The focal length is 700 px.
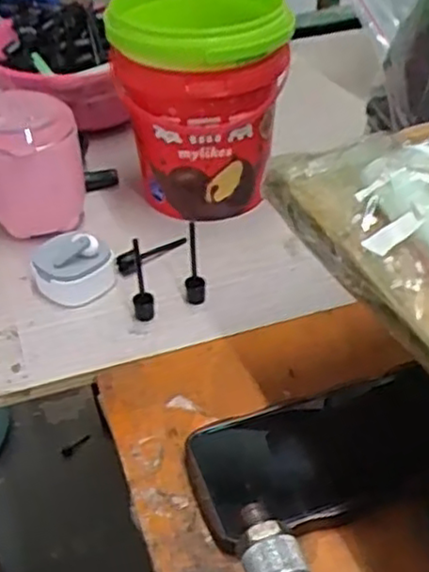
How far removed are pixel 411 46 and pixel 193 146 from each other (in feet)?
0.549

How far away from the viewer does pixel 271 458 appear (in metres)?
0.365

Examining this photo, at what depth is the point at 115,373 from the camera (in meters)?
0.445

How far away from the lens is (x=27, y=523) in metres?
1.167

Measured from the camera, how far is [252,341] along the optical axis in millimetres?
469

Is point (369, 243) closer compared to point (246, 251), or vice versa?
point (369, 243)

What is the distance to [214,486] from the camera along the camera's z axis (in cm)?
36.0

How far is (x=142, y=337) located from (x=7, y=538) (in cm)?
83.0

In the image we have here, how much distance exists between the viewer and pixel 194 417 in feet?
1.352

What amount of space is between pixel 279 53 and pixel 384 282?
0.918 ft

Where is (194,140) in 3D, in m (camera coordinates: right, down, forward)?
(-0.015, -0.108, 0.534)

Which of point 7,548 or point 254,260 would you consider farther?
point 7,548

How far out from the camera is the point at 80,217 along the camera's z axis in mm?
593

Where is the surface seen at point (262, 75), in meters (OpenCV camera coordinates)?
(0.034, -0.150, 0.514)

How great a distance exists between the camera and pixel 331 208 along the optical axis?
331mm

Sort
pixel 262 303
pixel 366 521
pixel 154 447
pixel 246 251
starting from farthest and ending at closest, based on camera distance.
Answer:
pixel 246 251 → pixel 262 303 → pixel 154 447 → pixel 366 521

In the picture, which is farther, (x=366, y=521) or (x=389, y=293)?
(x=366, y=521)

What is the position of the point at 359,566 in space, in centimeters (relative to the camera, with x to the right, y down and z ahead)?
(7.2, 13.9, 33.2)

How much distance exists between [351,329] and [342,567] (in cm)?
17.3

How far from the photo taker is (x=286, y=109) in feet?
2.969

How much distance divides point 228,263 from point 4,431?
94.2 cm

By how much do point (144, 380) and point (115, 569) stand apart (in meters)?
0.772

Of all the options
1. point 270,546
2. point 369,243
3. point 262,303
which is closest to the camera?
point 270,546
